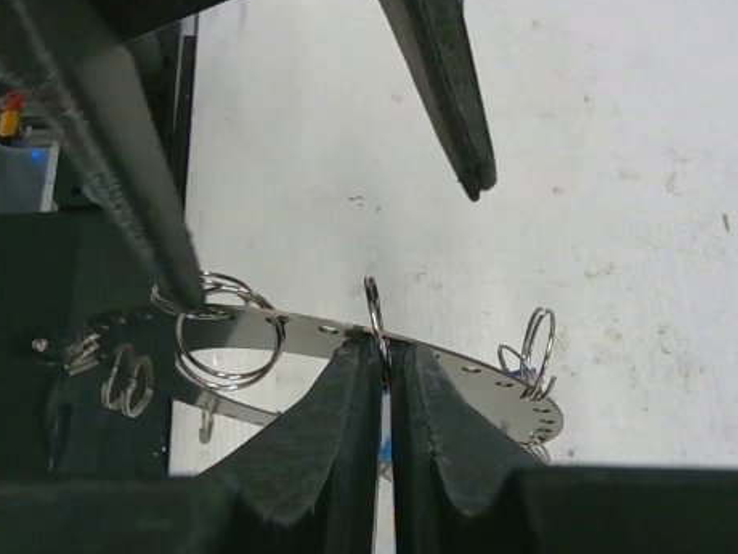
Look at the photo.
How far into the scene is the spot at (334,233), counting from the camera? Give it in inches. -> 17.2 in
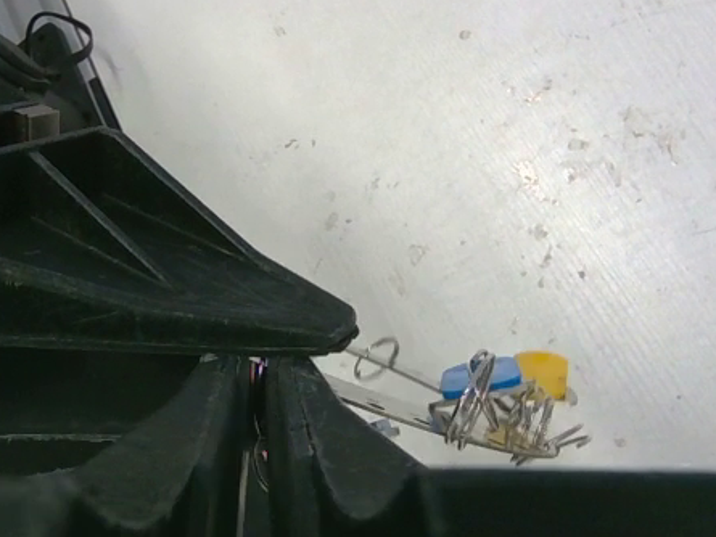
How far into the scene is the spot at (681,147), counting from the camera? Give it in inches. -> 16.3 in
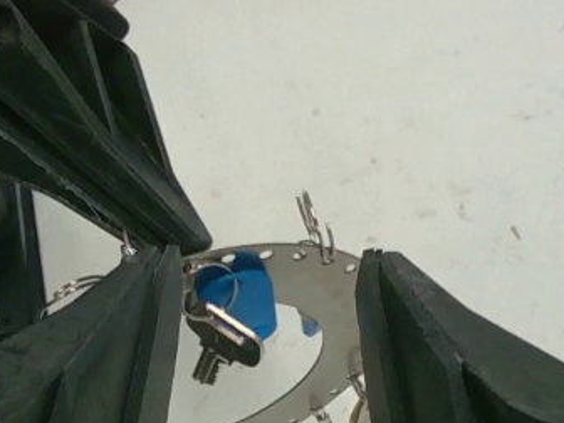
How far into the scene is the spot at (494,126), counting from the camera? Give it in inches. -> 24.4 in
